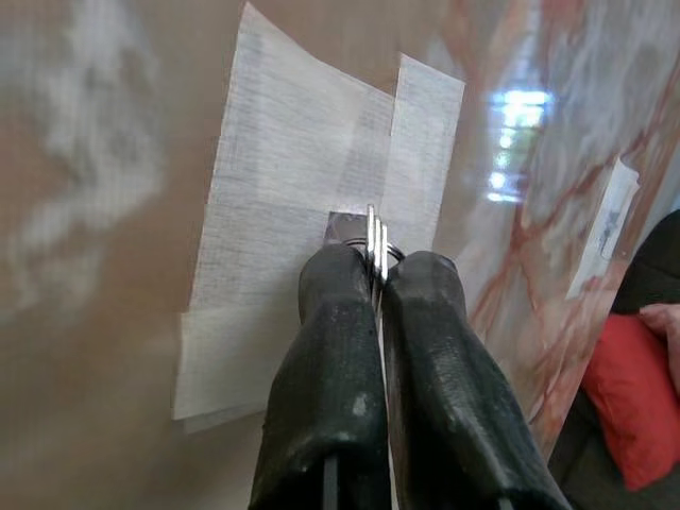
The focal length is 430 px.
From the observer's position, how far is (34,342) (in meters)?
0.087

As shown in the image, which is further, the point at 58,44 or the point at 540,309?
the point at 540,309

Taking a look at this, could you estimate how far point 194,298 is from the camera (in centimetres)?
10.6

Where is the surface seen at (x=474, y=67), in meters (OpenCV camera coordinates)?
(0.049, -0.066, 0.156)

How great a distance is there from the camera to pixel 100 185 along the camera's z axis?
86 millimetres

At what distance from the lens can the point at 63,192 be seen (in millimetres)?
82

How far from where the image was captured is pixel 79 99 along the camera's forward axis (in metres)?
0.079

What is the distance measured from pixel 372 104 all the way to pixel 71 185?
0.263ft

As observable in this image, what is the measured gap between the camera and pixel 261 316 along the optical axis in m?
0.121

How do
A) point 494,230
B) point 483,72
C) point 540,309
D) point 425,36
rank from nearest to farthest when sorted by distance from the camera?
point 425,36 < point 483,72 < point 494,230 < point 540,309

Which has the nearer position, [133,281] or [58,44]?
[58,44]

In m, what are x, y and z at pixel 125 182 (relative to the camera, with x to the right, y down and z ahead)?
(-0.043, -0.014, 0.089)

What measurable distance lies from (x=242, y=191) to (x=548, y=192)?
204mm

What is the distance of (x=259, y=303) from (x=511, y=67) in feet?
0.455

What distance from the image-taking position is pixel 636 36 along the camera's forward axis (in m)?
0.264

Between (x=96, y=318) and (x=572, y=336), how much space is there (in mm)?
415

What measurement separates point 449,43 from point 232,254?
3.92 inches

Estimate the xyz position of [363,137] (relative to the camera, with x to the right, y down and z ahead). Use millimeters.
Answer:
(7, -33, 127)

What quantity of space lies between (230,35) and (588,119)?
0.236m

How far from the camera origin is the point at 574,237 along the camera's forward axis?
0.308m

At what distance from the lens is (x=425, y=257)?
0.095m

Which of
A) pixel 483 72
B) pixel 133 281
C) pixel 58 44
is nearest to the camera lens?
pixel 58 44

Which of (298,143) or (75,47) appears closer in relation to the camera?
(75,47)
